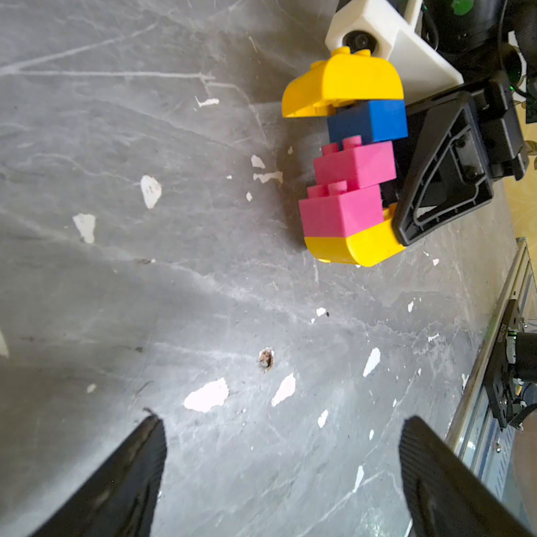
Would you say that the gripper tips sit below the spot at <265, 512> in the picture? No
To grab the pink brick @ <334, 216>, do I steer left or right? Right
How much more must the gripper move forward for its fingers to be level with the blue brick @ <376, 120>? Approximately 10.5 cm
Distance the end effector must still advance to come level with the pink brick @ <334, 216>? Approximately 8.8 cm
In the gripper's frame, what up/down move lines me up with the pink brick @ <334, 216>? Up: 3.0 cm
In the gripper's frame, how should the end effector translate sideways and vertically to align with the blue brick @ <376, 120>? Right: 4.8 cm, up: 7.0 cm
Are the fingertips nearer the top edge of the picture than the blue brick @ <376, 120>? No
